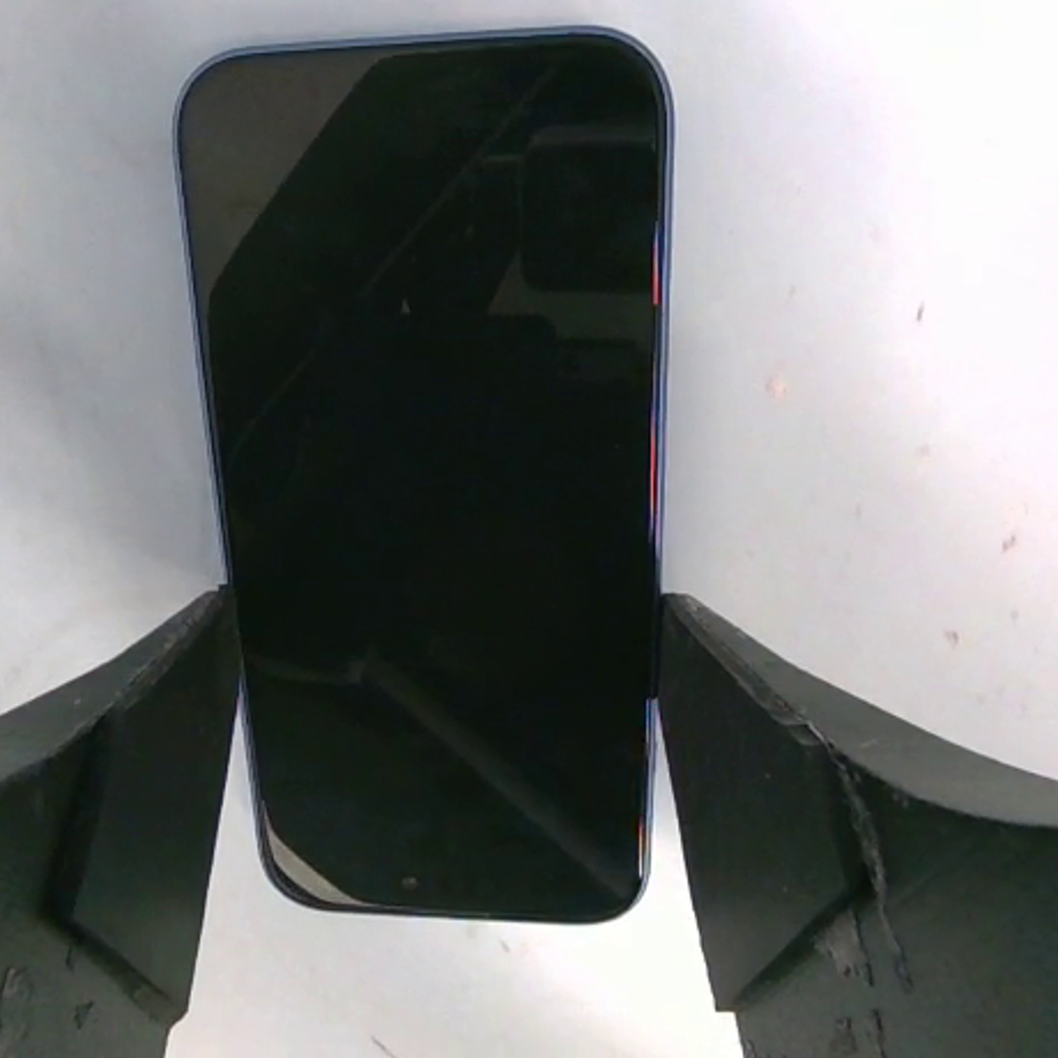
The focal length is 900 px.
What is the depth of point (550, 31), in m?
0.126
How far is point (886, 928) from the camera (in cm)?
6.9
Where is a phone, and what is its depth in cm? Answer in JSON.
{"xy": [426, 219], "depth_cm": 13.2}
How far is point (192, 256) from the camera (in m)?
0.136
